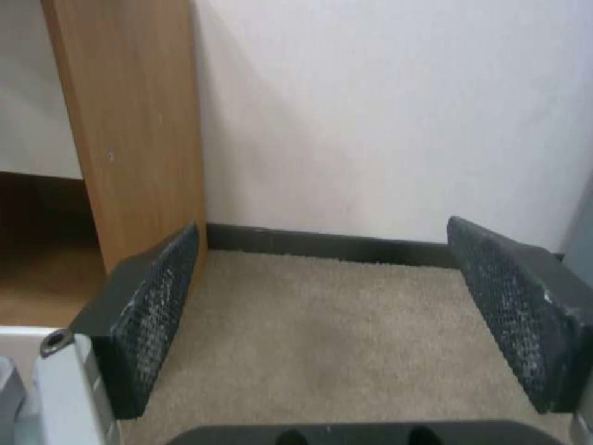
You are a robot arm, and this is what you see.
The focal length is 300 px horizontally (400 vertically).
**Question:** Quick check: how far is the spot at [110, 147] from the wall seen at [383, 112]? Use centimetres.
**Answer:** About 50 cm.

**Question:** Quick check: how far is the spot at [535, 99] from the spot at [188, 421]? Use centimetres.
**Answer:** About 79 cm.

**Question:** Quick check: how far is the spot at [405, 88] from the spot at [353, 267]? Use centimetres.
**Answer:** About 33 cm.

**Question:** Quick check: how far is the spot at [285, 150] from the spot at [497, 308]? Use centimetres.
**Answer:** About 59 cm.

